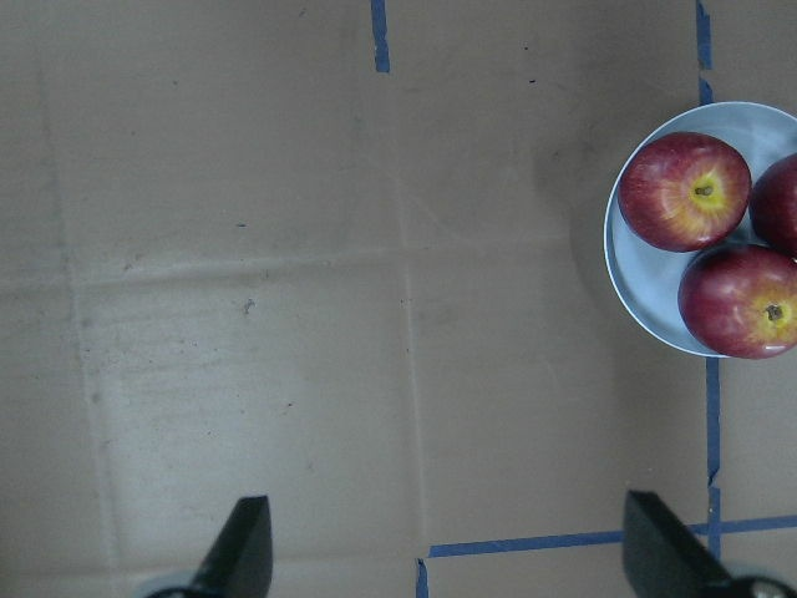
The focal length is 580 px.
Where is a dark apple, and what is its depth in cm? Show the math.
Location: (773, 198)
Endpoints: (773, 165), (773, 246)
Size in pixels = 246 - 165 = 81 px
Real size: about 5.5 cm
Distance = focal length * real size / size in pixels = 580 * 5.5 / 81 = 39.4 cm
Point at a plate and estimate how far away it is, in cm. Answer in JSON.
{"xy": [645, 273], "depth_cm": 42.1}
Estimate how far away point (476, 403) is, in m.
0.44
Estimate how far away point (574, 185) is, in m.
0.43
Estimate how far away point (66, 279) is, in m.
0.43
